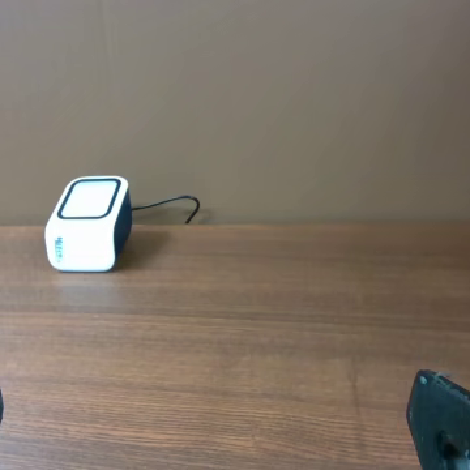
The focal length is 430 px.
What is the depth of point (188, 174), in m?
0.623
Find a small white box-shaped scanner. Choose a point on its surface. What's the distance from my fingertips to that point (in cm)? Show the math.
Where the fingertips would meet: pixel (204, 389), depth ≈ 9.5 cm
Small white box-shaped scanner: pixel (88, 226), depth ≈ 51.2 cm
Ahead = object depth - fingertip depth = 51.2 - 9.5 = 41.7 cm
Right of the fingertips ≈ -14.1 cm
Down from the fingertips ≈ -4.3 cm
Straight-line distance = √(ahead² + right² + down²) = √(41.7² + (-14.1)² + (-4.3)²) = 44.2 cm
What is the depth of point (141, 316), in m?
0.437
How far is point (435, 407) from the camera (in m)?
0.084
